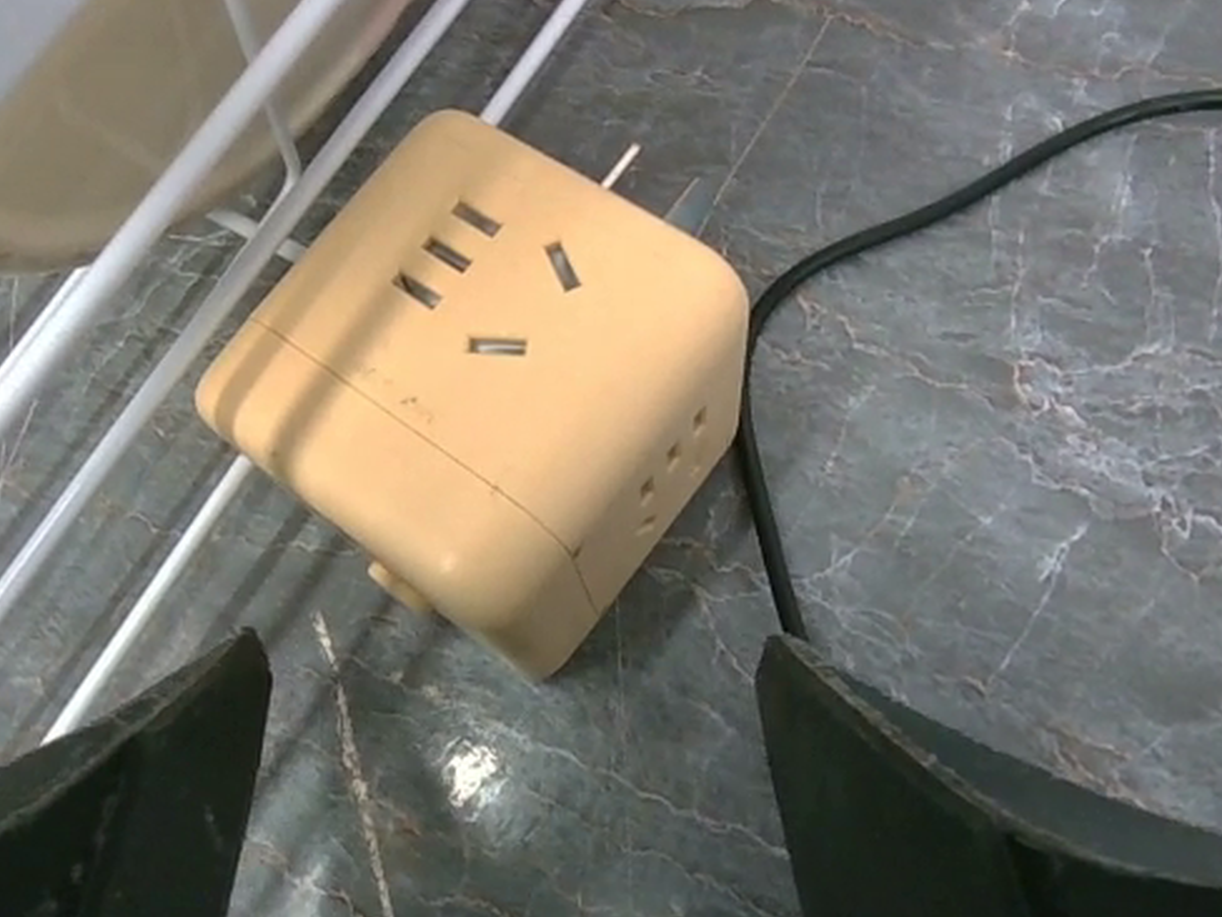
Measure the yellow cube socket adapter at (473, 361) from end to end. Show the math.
True span ≈ 6.4 cm
Edge pixels: (317, 241), (674, 516)
Apparent span = √((674 − 317)² + (516 − 241)²) = 451 px
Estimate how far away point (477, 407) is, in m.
0.12
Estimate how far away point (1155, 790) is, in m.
0.15
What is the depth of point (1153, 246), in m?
0.17
